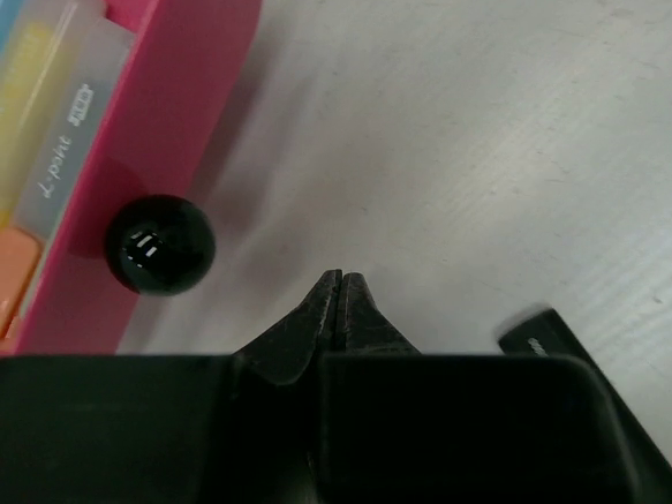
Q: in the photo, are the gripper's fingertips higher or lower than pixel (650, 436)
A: The gripper's fingertips are higher in the photo.
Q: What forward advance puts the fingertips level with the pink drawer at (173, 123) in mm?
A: I'd say 25 mm.
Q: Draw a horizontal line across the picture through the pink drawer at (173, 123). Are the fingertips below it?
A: Yes.
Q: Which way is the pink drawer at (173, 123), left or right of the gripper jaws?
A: Hmm, left.
